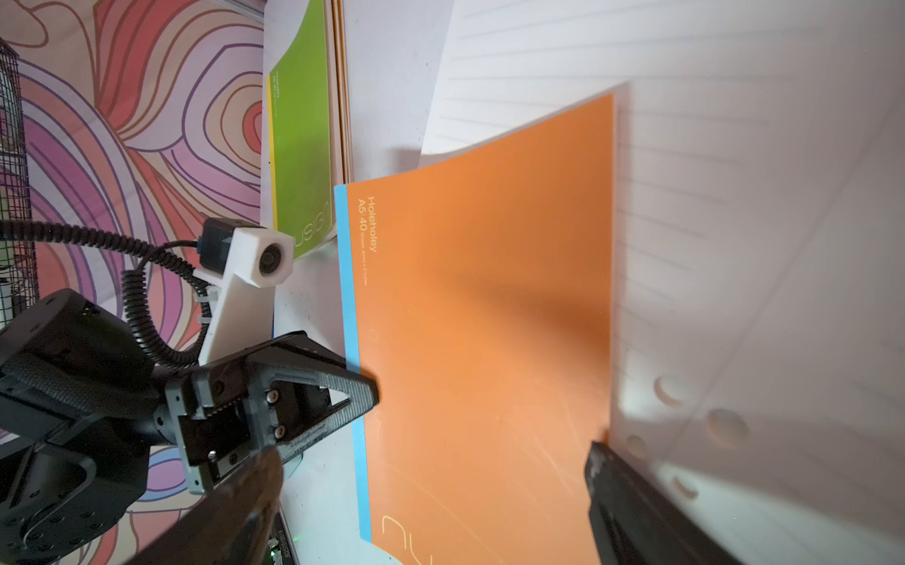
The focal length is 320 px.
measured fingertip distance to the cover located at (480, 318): 5.6 cm
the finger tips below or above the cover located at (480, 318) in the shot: below
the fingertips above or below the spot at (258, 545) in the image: above
